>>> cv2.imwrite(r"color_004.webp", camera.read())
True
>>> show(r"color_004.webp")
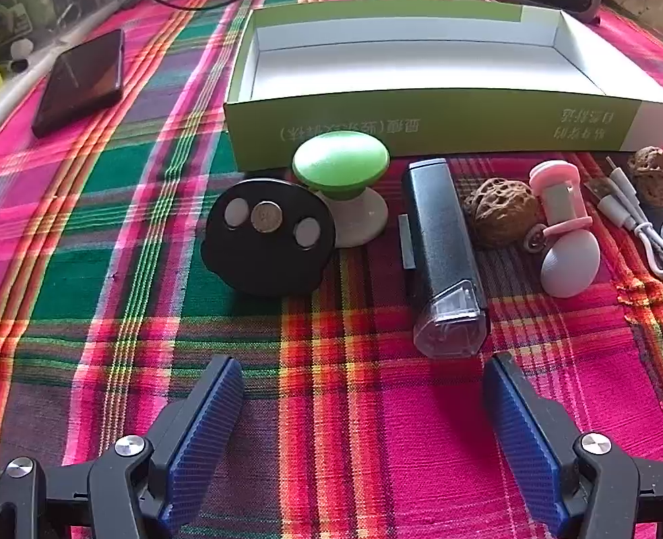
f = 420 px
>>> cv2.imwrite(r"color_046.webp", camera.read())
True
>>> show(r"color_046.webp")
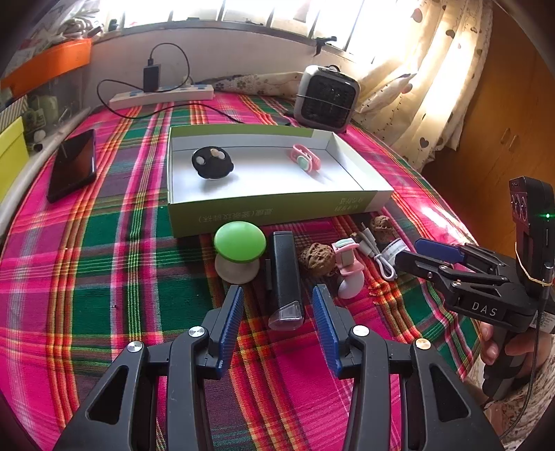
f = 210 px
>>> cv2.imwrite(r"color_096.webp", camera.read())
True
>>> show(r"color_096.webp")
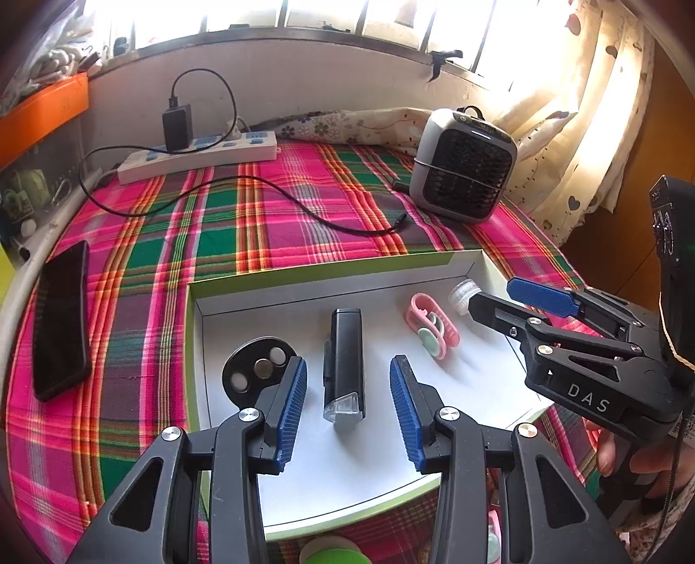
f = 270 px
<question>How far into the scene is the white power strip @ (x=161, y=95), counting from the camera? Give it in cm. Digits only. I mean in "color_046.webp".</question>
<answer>34.7</answer>
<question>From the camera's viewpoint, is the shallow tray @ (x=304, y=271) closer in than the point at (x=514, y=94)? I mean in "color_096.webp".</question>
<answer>Yes.</answer>
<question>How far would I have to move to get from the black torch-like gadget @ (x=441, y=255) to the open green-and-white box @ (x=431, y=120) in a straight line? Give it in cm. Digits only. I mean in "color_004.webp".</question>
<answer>7.7</answer>
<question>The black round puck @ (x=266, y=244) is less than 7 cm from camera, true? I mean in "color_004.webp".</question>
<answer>No.</answer>
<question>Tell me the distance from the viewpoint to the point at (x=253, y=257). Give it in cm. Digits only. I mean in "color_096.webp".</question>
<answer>21.3</answer>
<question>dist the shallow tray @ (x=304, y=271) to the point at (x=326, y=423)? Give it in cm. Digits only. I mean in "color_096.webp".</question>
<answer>9.6</answer>
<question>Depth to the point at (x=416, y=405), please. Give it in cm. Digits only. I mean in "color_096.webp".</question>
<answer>8.4</answer>
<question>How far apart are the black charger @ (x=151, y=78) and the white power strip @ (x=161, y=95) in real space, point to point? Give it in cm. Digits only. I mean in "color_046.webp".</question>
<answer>5.4</answer>
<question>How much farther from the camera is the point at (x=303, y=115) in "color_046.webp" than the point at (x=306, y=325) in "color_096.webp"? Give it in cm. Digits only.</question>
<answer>18.9</answer>
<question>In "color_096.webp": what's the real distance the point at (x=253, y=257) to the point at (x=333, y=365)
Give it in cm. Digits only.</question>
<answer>12.3</answer>
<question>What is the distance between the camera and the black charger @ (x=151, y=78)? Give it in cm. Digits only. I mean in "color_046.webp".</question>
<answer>31.8</answer>
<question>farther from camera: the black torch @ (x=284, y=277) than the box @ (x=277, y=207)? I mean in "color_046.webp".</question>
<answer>No.</answer>
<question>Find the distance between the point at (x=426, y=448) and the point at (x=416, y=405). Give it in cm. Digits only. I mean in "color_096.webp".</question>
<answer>1.8</answer>
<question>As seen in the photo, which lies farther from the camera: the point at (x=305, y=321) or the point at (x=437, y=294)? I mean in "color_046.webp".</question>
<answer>point at (x=437, y=294)</answer>
